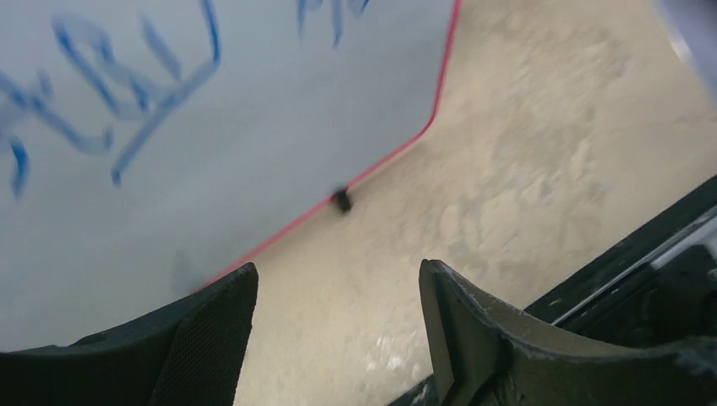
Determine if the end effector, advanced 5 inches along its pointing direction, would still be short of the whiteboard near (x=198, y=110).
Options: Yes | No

No

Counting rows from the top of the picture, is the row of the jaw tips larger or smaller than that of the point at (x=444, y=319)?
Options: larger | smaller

smaller

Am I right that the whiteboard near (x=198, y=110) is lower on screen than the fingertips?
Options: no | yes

no

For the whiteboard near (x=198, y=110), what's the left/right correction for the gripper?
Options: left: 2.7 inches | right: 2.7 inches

left: 2.7 inches

